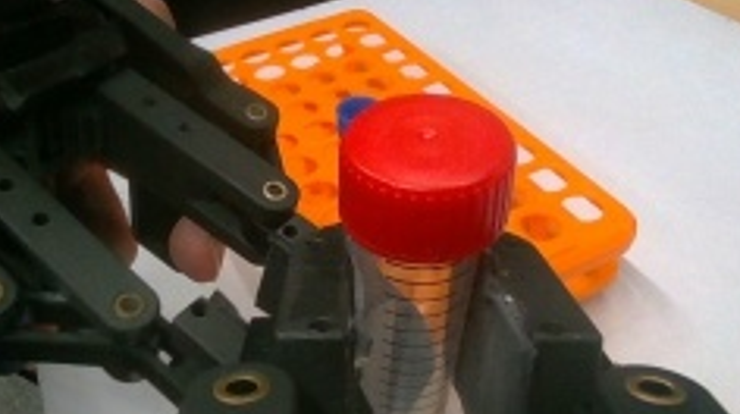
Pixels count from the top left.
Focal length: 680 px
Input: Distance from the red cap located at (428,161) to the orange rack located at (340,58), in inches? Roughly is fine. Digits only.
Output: 13
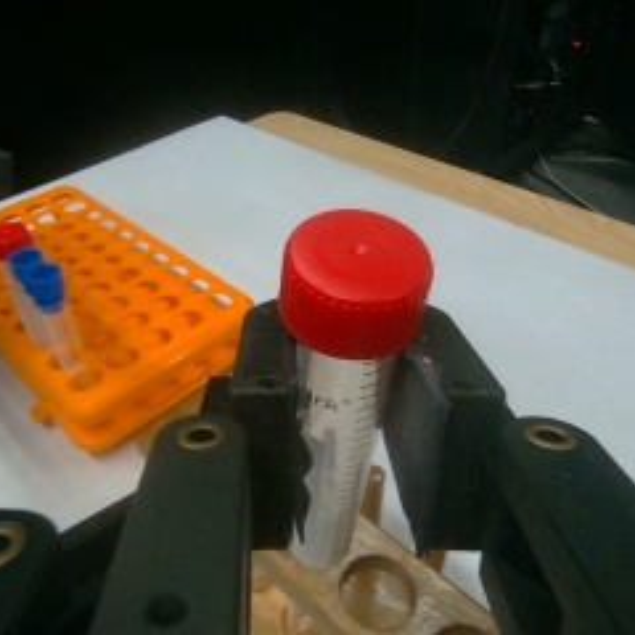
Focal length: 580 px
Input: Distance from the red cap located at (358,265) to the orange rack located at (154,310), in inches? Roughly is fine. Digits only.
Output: 12
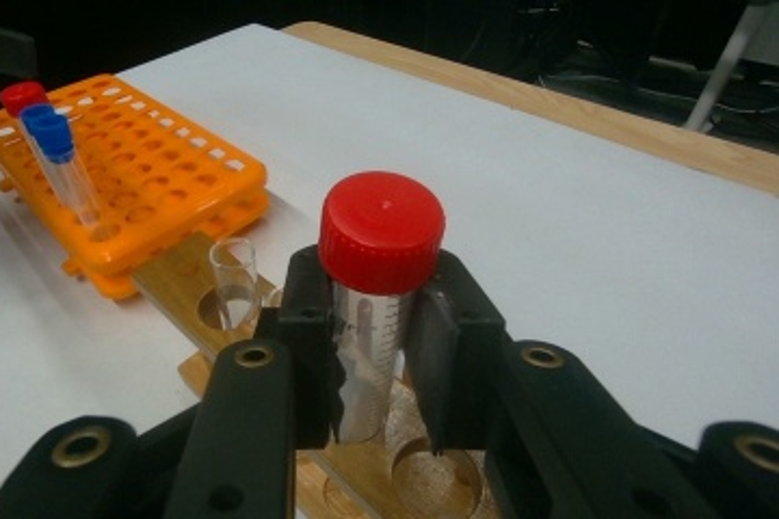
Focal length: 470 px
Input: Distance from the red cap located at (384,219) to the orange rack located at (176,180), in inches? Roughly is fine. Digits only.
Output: 10
